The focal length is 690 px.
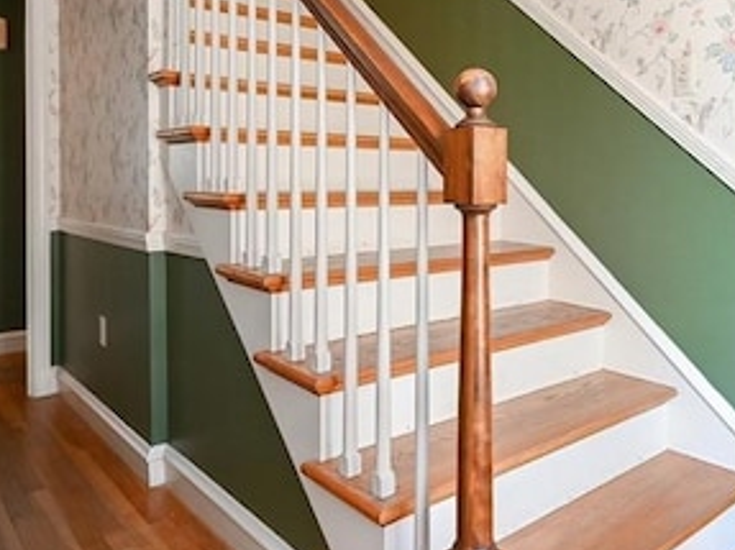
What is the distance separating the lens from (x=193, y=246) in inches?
86.2

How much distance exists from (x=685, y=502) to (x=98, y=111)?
2500mm

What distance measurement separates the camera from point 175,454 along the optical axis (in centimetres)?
239

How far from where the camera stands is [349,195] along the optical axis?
4.57 ft

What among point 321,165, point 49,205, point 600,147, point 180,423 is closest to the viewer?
point 321,165

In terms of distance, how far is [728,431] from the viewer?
5.75ft

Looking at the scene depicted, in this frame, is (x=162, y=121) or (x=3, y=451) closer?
(x=162, y=121)

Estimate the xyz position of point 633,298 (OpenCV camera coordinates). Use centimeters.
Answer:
(79, 6, 196)

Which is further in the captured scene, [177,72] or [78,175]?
[78,175]

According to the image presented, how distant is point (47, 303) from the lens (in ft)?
11.2

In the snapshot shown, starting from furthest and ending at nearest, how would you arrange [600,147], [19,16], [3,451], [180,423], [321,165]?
[19,16] > [3,451] > [180,423] > [600,147] > [321,165]

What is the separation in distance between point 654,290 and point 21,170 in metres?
3.63

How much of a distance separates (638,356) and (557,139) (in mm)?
721

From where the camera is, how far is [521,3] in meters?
2.15

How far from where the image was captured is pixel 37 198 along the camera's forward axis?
10.9ft

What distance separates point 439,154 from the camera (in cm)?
113

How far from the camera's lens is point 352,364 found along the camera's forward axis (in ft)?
4.57

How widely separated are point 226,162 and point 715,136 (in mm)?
1340

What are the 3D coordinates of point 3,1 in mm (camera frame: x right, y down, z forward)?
(-1948, -1533, 4003)

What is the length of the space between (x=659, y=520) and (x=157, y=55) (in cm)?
204

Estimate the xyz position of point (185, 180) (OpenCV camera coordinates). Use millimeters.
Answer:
(-542, -311, 2242)

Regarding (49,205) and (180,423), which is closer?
(180,423)

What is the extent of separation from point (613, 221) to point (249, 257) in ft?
3.43
